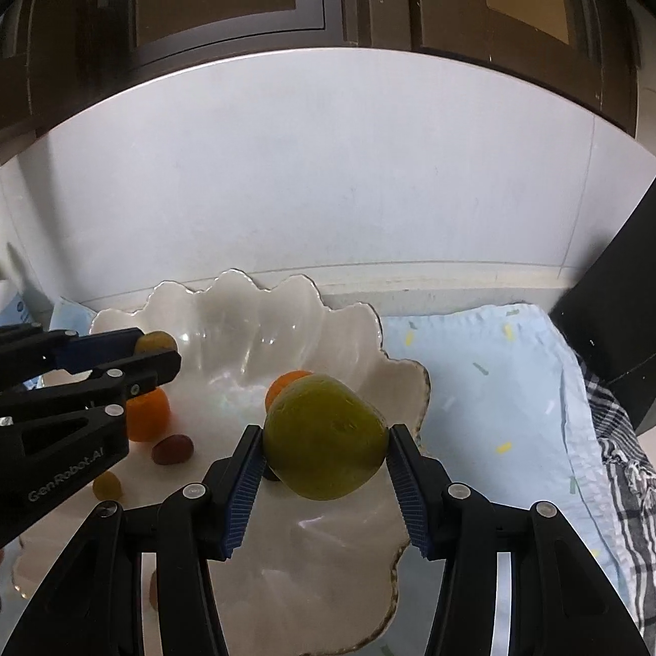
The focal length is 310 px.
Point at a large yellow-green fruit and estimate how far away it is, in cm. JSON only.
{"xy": [325, 440], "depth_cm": 9.9}
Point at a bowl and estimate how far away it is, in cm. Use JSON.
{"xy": [311, 577], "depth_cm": 12.1}
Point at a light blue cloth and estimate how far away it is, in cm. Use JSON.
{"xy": [507, 424], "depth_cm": 20.0}
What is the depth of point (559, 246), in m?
0.25
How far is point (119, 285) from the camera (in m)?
0.25
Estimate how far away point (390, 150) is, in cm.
19.6
